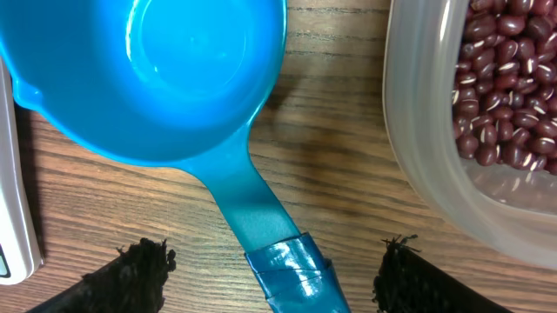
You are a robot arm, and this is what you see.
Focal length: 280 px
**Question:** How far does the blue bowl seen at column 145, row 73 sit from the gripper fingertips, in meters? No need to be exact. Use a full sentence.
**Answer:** The separation between the fingertips and the blue bowl seen at column 145, row 73 measures 0.10 m.

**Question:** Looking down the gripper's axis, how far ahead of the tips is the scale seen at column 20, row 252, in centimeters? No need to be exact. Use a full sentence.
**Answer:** Depth-wise, along the approach, the scale seen at column 20, row 252 lies in front of the fingers by 4 cm.

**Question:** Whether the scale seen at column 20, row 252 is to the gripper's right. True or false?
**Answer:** false

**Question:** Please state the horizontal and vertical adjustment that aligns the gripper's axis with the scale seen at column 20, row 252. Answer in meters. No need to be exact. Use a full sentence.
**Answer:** The in-plane displacement from the gripper axis to the scale seen at column 20, row 252 amounts to 0.13 m left and 0.03 m down.

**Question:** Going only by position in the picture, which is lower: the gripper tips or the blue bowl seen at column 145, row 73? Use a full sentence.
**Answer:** The gripper tips are lower in the picture.

